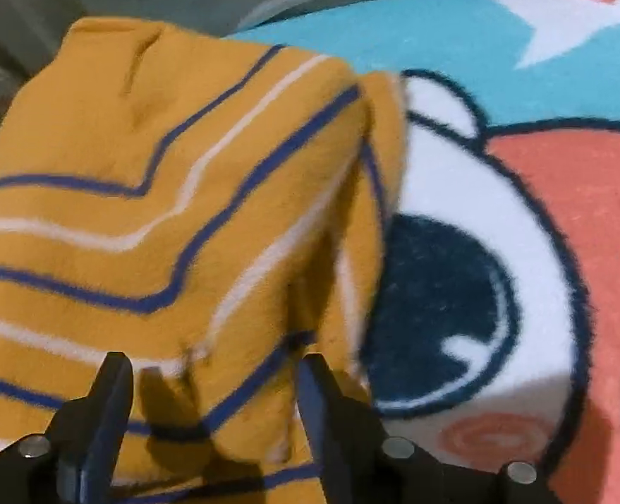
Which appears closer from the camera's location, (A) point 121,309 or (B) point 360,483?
(B) point 360,483

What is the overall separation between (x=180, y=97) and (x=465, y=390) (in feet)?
0.53

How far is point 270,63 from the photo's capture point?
16.9cm

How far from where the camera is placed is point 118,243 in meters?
0.14

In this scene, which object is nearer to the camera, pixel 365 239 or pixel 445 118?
pixel 365 239

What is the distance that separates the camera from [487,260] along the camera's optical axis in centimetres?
16.3

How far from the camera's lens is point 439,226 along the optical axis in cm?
17.6

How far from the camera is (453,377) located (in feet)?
0.49

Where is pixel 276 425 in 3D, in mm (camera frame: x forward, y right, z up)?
(128, -9, -54)

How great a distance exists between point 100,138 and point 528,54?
0.22m

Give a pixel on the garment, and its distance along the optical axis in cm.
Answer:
(149, 222), 14.1 cm

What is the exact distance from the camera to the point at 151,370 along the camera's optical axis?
0.410ft

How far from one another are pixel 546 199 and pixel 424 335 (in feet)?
0.26

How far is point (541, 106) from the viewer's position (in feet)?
0.60

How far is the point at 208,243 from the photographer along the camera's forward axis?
13.4 centimetres

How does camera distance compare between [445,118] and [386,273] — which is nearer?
[386,273]

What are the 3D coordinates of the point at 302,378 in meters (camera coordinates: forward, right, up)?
(0.116, -0.001, -0.035)

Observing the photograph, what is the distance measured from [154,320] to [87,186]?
0.06 metres
